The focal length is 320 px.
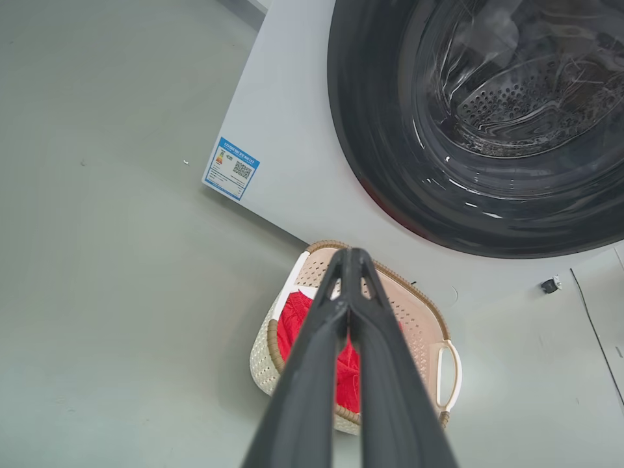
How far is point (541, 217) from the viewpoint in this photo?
1.415ft

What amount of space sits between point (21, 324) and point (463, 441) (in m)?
0.756

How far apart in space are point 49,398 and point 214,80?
28.98 inches

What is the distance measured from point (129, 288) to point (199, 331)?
0.113m

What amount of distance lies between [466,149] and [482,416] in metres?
0.612

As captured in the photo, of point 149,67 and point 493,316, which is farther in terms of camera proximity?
point 493,316

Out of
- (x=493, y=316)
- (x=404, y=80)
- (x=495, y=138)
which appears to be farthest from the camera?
(x=493, y=316)

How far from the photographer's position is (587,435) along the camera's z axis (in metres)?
0.802

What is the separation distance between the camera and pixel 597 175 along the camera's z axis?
15.16 inches

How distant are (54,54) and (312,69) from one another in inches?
21.00

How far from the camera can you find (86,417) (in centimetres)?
36.5

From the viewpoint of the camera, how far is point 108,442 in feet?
1.184

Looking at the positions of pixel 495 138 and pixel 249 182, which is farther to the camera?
pixel 249 182

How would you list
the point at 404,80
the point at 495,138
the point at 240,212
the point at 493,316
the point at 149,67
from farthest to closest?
the point at 493,316 → the point at 149,67 → the point at 240,212 → the point at 495,138 → the point at 404,80

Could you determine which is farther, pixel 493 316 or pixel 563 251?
pixel 493 316

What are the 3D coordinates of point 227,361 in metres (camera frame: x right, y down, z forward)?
(-0.123, 0.190, 0.474)

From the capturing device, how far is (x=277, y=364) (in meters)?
0.362

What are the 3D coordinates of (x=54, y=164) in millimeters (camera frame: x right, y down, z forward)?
(-385, -104, 510)

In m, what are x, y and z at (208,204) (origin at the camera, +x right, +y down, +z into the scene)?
(-0.188, -0.054, 0.613)

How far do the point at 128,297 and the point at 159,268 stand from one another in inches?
2.38

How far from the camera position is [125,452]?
0.363 metres

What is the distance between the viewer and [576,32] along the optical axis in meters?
0.322

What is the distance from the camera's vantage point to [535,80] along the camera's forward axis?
37.4cm
